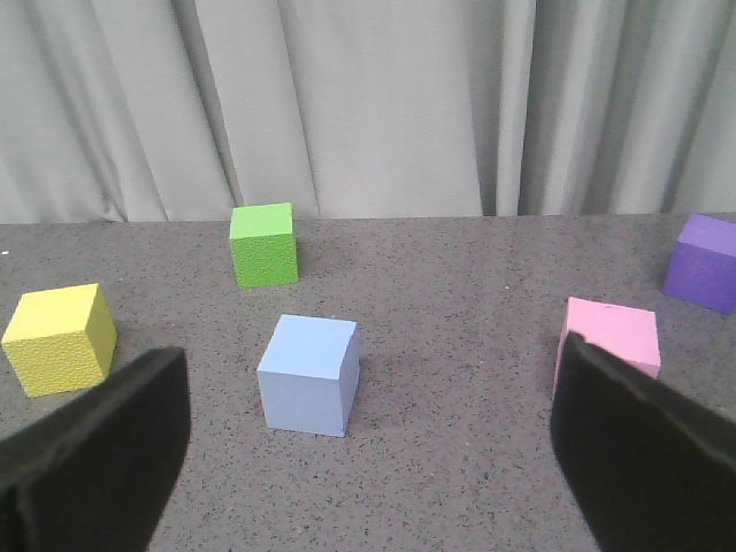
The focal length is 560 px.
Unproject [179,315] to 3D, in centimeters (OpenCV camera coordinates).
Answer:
(-18.0, 6.2, 54.0)

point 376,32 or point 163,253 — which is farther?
point 163,253

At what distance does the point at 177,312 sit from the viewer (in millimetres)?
543

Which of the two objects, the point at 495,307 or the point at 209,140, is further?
the point at 209,140

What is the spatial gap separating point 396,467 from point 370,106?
383mm

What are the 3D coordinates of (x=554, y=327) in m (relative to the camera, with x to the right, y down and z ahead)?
(0.167, 0.069, 0.507)

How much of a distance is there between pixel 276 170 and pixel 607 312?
38.1 cm

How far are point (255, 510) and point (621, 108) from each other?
0.56m

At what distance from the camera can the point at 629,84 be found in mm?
625

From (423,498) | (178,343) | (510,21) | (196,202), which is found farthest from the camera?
(196,202)

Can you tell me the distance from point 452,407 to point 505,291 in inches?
6.25

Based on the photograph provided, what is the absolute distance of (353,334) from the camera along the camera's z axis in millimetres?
424

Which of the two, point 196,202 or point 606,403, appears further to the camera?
point 196,202

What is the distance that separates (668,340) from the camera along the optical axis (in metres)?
0.49

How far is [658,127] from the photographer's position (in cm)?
62.0

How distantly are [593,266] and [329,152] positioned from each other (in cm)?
31.4

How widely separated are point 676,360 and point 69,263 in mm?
604

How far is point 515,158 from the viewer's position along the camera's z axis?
0.65 metres

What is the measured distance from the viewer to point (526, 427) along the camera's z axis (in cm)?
41.8

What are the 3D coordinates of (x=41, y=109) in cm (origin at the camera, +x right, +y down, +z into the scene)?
(-35.4, -15.2, 61.6)

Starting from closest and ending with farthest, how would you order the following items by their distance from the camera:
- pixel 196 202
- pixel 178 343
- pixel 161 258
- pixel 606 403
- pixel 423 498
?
pixel 606 403
pixel 423 498
pixel 178 343
pixel 161 258
pixel 196 202

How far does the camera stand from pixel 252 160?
0.63m

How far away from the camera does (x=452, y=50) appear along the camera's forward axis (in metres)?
0.57
